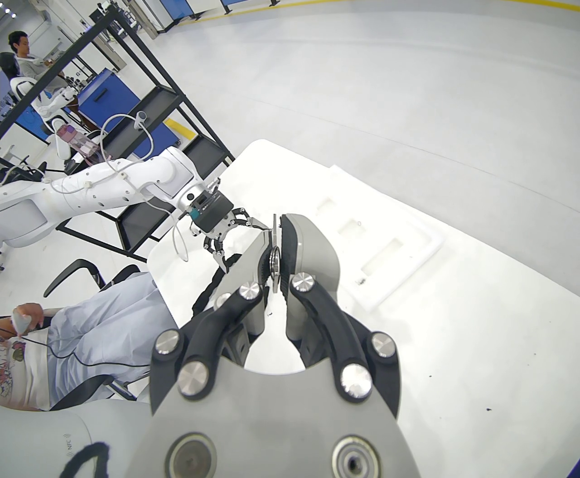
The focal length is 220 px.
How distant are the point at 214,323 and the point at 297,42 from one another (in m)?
2.978

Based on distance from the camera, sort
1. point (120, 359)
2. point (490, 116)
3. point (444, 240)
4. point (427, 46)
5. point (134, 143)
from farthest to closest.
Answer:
point (427, 46) → point (490, 116) → point (134, 143) → point (120, 359) → point (444, 240)

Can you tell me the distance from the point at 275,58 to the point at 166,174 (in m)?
2.523

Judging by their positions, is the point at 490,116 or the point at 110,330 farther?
the point at 490,116

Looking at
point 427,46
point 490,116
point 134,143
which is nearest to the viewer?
point 134,143

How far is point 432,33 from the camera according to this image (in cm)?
156.7

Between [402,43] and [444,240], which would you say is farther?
[402,43]

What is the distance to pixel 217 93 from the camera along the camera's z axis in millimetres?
2369

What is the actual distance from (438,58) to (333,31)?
3.886 ft

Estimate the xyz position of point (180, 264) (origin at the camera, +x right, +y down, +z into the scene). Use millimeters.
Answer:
(-319, 112, 660)

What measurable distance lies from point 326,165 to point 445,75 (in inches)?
40.41

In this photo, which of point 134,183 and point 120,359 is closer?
point 134,183

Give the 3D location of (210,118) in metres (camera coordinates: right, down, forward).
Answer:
(-0.746, -1.118, 2.170)

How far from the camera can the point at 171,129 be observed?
89.10 inches

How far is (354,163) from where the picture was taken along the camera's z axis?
1320mm

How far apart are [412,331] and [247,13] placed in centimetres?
465.3

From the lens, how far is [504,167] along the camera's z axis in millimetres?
989

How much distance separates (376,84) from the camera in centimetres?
154.1

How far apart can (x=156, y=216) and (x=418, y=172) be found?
145.1 cm

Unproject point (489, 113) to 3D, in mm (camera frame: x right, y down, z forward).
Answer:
(1176, -656, 1133)

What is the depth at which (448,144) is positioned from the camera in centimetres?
114.9

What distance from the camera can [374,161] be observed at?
50.21 inches

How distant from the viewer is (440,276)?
402 mm
